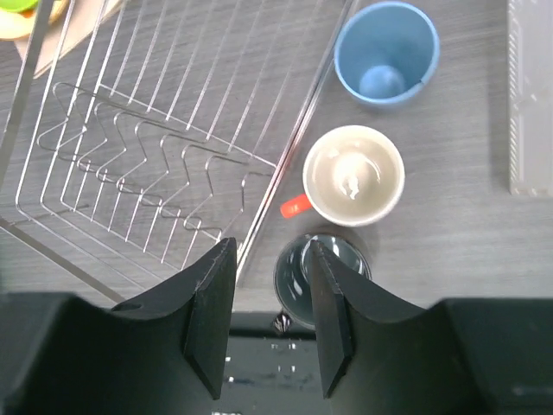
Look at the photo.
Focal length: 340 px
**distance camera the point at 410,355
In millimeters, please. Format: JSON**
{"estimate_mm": 45}

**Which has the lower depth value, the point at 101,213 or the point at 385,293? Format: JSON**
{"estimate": "point at 385,293"}

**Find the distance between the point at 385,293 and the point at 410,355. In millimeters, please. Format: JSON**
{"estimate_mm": 43}

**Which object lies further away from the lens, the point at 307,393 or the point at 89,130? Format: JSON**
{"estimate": "point at 89,130"}

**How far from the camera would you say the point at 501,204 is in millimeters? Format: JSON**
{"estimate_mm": 340}

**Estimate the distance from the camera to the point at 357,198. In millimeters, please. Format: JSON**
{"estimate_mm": 374}

